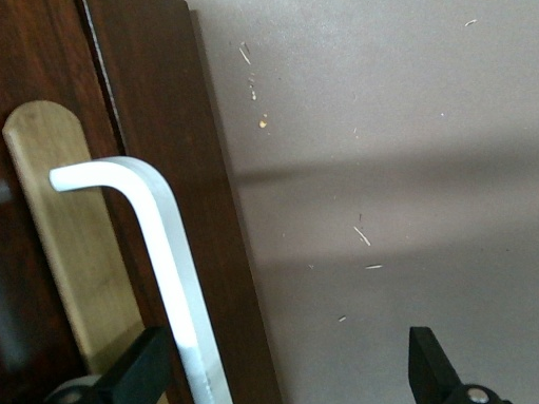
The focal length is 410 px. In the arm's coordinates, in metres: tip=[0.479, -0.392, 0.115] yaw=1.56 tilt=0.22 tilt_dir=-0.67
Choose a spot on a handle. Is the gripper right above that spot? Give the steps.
Handle: at (130, 175)
Spot straight below the gripper: (324, 227)
Error right in the picture ≈ -0.039 m
Error up in the picture ≈ 0.075 m
Picture right, in the arm's axes = (cos(yaw), sin(yaw)) = (cos(1.56), sin(1.56)) = (0.011, 1.000)
Picture up, in the arm's axes = (-sin(yaw), cos(yaw)) = (-1.000, 0.011)
Move = error right × picture right + error up × picture up = -0.039 × (0.011, 1.000) + 0.075 × (-1.000, 0.011) = (-0.075, -0.038) m
Goal = tip + move = (0.479, -0.392) + (-0.075, -0.038) = (0.404, -0.430) m
Length of the move = √((-0.075)² + (-0.038)²) = 0.084 m
Lined up (within 0.02 m)? 0.084 ≥ 0.02, so no
